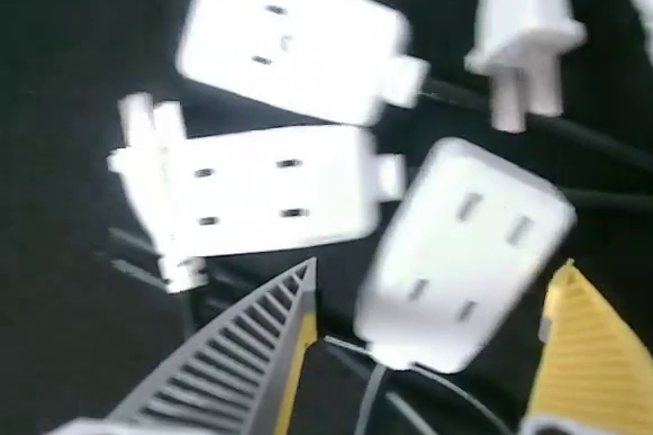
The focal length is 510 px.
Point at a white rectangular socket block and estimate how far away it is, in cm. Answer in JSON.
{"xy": [472, 214], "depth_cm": 10.7}
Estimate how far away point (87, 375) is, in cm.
16.3
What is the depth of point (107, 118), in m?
0.157
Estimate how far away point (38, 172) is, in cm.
16.4
